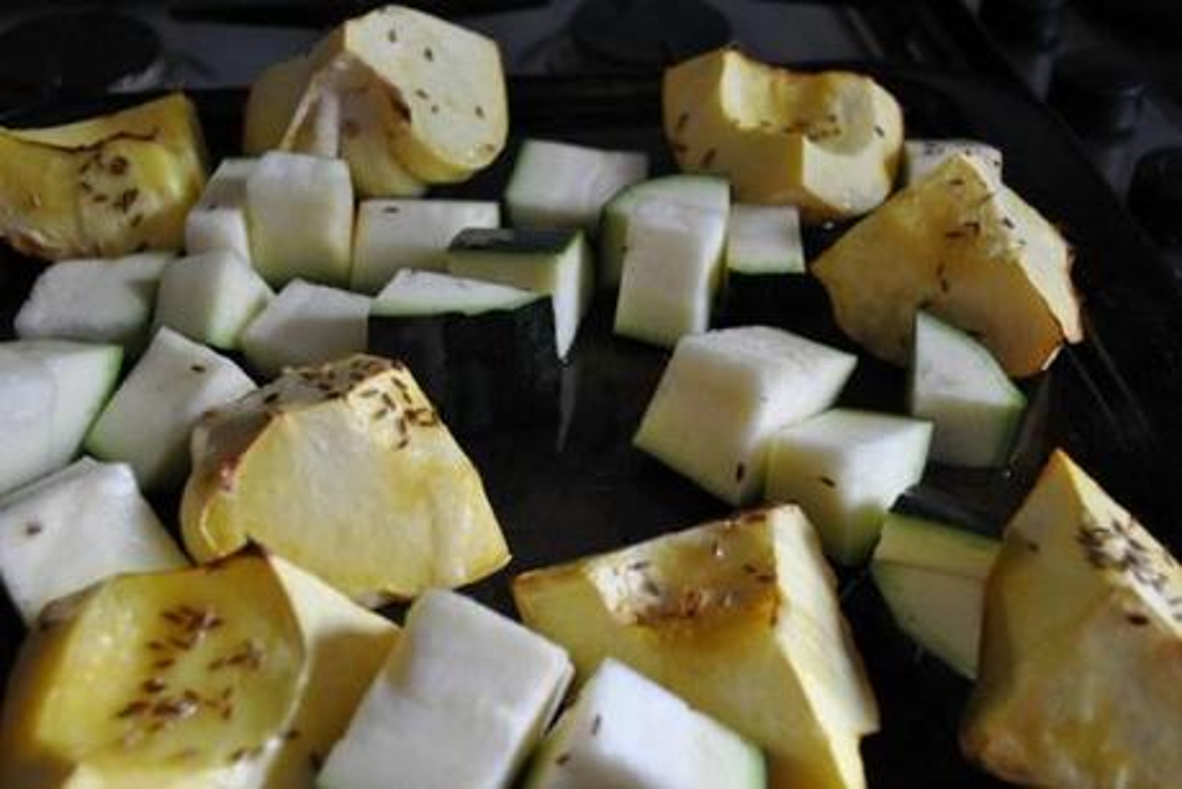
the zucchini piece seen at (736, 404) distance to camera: 440 mm
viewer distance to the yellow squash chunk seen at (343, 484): 415 mm
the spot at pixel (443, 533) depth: 419 mm
